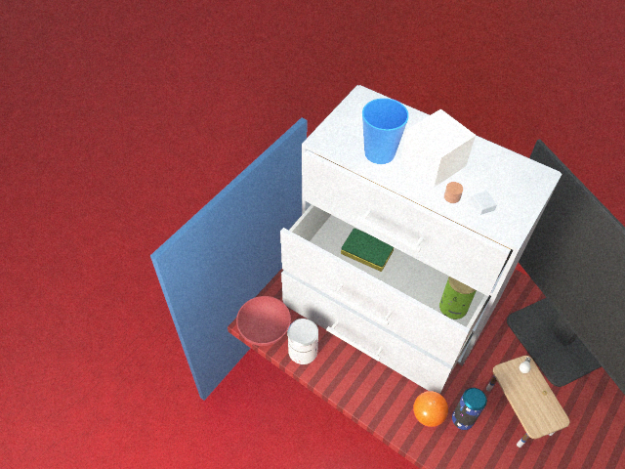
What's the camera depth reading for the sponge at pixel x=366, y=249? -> 5.0 feet
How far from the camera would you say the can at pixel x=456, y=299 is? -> 4.5 feet
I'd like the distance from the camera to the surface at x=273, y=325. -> 5.3 feet
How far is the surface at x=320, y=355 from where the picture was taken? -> 5.1 feet
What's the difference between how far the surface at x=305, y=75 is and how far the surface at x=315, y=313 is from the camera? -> 6.2 feet
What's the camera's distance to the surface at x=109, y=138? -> 10.4 feet
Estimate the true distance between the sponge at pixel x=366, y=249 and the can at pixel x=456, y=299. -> 0.9 feet
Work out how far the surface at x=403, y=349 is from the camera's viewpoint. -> 4.7 feet
